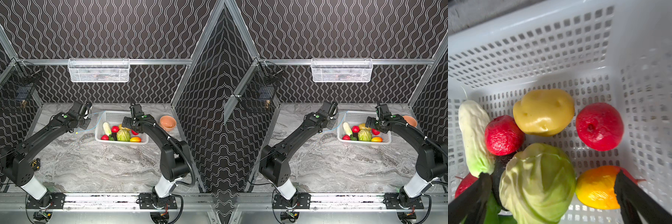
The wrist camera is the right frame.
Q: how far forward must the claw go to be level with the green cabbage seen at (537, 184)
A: approx. 2.2 cm
